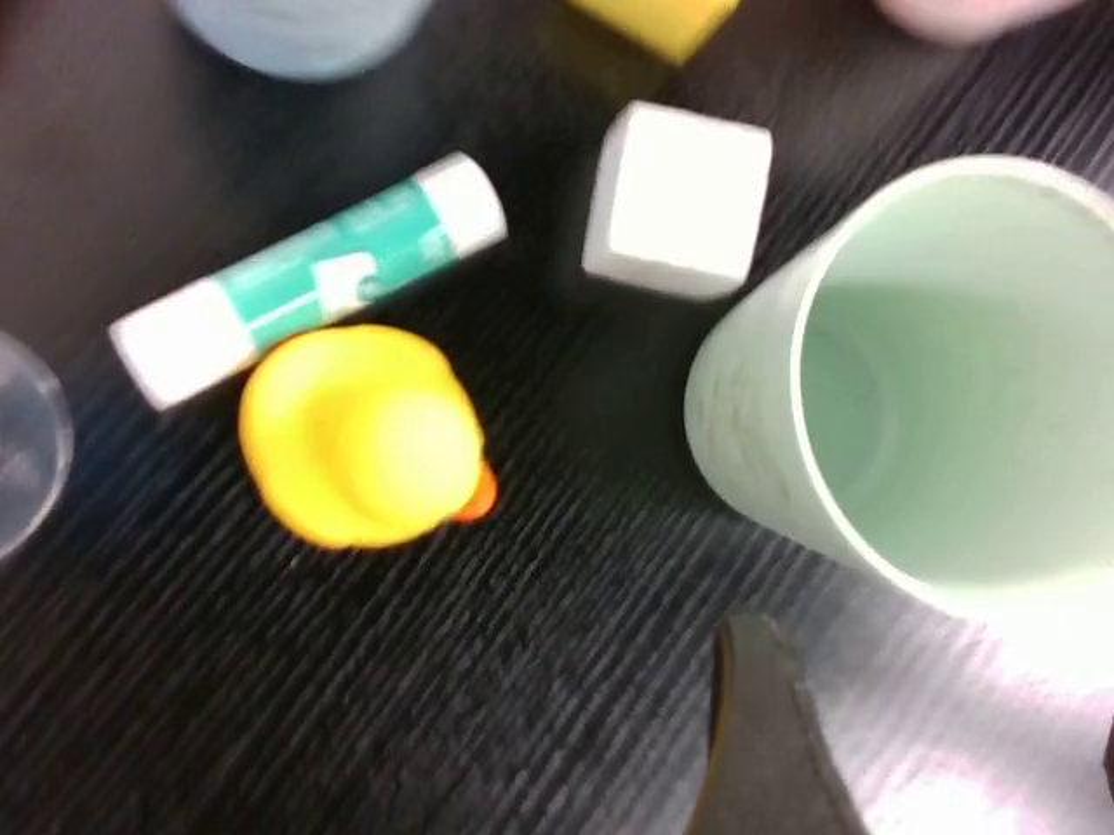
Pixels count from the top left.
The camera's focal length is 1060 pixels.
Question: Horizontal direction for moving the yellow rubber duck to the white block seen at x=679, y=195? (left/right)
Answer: Right

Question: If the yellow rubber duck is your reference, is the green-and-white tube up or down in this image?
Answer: Up

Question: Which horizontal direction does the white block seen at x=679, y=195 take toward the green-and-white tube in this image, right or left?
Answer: Left

